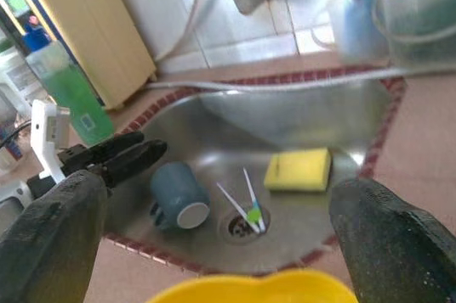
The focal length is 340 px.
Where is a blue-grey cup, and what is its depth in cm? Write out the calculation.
Position in the image: (178, 195)
Edge pixels: (178, 161), (181, 228)
Size in pixels = √((181 − 178)² + (228 − 161)²) = 67 px
Actual size ≈ 12.0 cm
Depth = focal length × actual size ÷ size in pixels = 340 × 12.0 ÷ 67 = 60.9 cm
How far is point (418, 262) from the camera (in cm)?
6.5
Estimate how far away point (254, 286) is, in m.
0.167
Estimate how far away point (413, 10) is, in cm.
33.2
